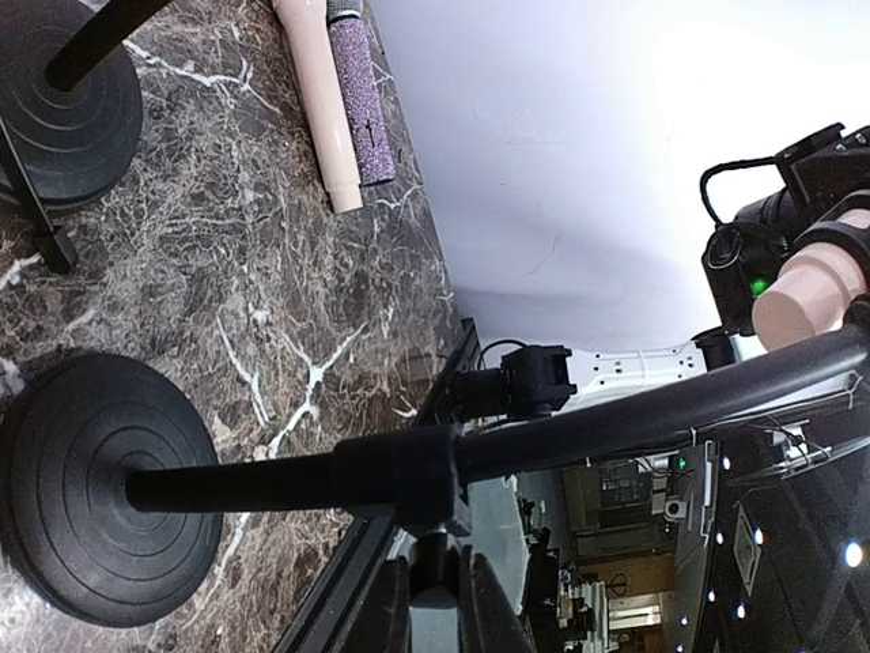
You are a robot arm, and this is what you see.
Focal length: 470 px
Which way, right or left in the camera's view, would the base disc at (x=101, y=421) move if kicked on the side turned toward the cream microphone at (x=309, y=57)? left
Nudge the base disc at (x=101, y=421) a little rightward in the picture: are the cream microphone at (x=309, y=57) and the base disc at (x=101, y=421) then closer together or further apart? closer together
Would the stand pole at (x=118, y=19) lead if the stand pole at (x=118, y=19) and the cream microphone at (x=309, y=57) got reeled in toward the camera together? yes
Compared with the cream microphone at (x=309, y=57), does the base disc at (x=101, y=421) need the focus ring turned more toward infinity? no
